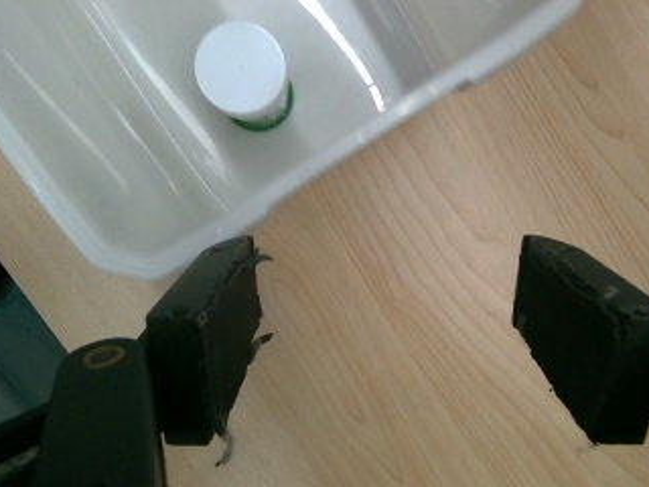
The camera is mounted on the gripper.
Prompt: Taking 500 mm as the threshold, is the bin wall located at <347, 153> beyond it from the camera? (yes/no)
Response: No

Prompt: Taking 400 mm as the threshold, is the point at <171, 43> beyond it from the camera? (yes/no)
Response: No

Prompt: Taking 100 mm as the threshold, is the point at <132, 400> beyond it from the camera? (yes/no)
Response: No

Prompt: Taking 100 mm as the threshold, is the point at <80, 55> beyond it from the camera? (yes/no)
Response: Yes

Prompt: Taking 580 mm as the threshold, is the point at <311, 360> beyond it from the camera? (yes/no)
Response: No

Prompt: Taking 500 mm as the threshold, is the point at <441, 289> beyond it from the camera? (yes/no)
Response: No

